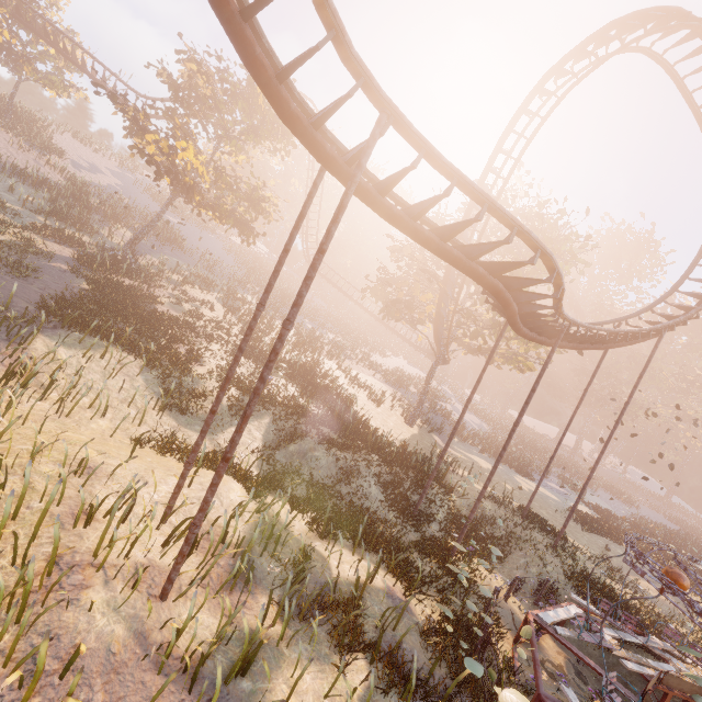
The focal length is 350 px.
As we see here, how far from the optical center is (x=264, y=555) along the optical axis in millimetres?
8930

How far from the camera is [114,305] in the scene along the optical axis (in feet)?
57.2

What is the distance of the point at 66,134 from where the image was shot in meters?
43.8

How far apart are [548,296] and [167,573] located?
11114 millimetres

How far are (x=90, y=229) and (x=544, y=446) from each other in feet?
207

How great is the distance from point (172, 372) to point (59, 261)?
34.7ft

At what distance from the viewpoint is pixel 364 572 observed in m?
10.1

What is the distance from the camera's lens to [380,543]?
11.5m

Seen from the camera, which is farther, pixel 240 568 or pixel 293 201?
pixel 293 201

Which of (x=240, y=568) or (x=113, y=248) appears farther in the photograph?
(x=113, y=248)

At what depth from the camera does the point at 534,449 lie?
5034cm

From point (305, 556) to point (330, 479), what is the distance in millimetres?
5168

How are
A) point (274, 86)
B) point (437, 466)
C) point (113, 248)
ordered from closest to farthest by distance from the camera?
1. point (274, 86)
2. point (437, 466)
3. point (113, 248)

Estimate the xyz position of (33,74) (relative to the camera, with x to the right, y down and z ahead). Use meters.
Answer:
(-27.85, -24.29, 30.78)

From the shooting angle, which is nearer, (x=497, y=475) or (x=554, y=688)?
(x=554, y=688)

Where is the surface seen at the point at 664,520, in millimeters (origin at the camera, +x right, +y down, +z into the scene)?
(44916, 24307, 50344)

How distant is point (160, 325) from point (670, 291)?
27156mm

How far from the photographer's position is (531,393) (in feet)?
42.2

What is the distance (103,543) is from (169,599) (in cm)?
162

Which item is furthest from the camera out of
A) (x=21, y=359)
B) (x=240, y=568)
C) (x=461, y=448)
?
(x=461, y=448)

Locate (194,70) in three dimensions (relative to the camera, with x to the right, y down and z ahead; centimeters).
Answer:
(-961, -1723, 2158)

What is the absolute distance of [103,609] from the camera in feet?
18.1

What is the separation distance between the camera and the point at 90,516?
6656mm
